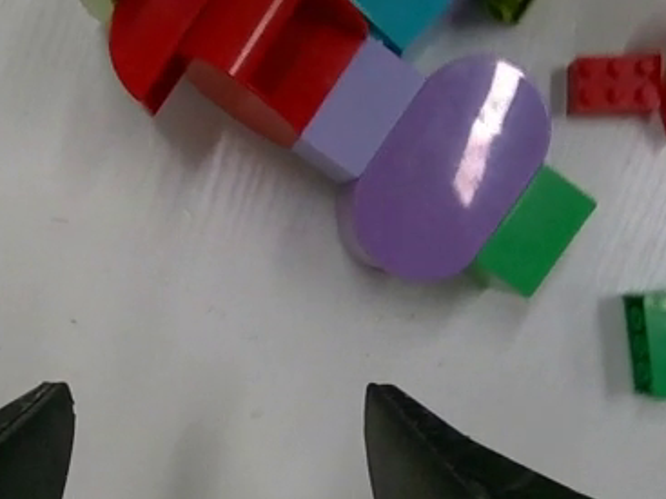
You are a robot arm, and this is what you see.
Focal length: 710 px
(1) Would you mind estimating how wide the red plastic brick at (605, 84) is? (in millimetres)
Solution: The real width of the red plastic brick at (605, 84) is roughly 16 millimetres.
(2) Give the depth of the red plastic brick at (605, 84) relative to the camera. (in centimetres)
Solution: Along the camera's viewing axis, the red plastic brick at (605, 84) is 20.9 centimetres out.
